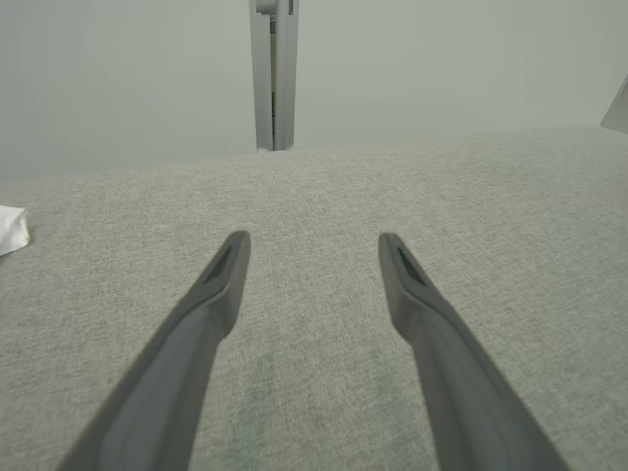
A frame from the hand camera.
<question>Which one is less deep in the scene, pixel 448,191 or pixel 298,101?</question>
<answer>Pixel 448,191</answer>
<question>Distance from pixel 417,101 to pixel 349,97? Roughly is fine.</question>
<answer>17 centimetres</answer>
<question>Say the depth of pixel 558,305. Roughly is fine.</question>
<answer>17 centimetres</answer>
